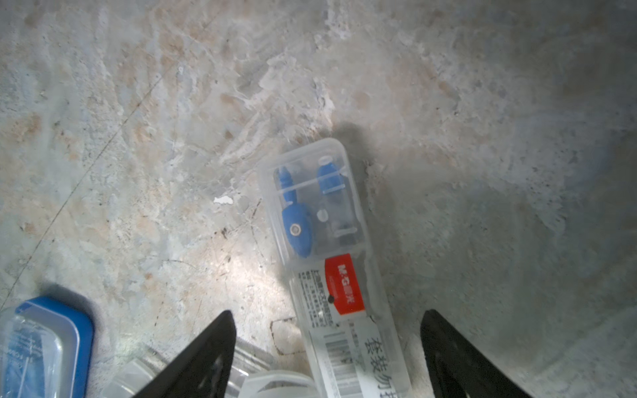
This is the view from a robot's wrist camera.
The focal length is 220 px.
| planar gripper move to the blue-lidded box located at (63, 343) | Left: 15.1 centimetres and down: 4.0 centimetres |
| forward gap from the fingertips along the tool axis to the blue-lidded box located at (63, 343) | 1.7 centimetres |
